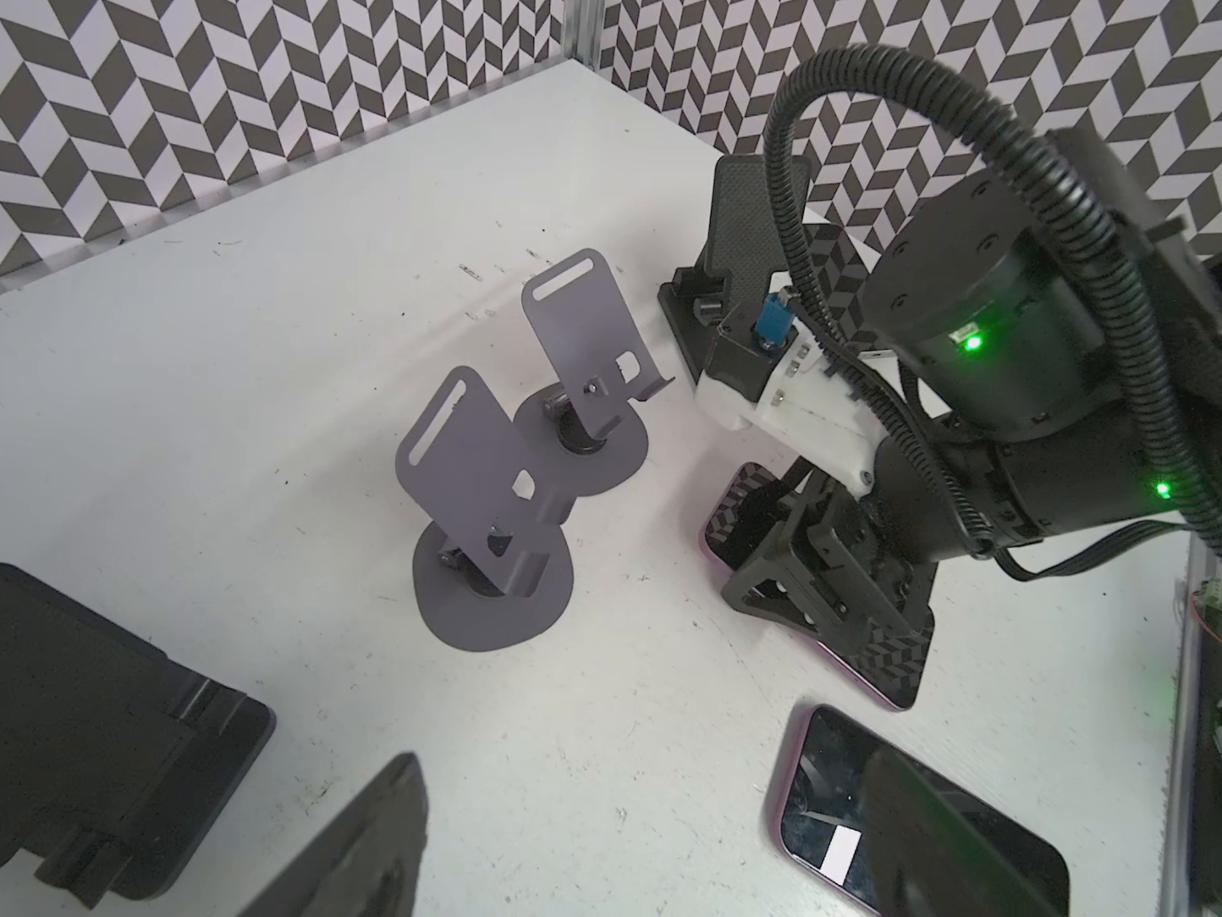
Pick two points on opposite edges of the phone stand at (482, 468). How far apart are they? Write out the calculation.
Physical size ~ 14.0 cm
Opposite edges: (466, 366), (510, 645)
Size in the image = sqrt((510 - 466)**2 + (645 - 366)**2) = 282 px
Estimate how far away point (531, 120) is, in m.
0.545
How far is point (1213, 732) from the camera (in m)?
0.338
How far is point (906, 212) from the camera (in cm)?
56.8
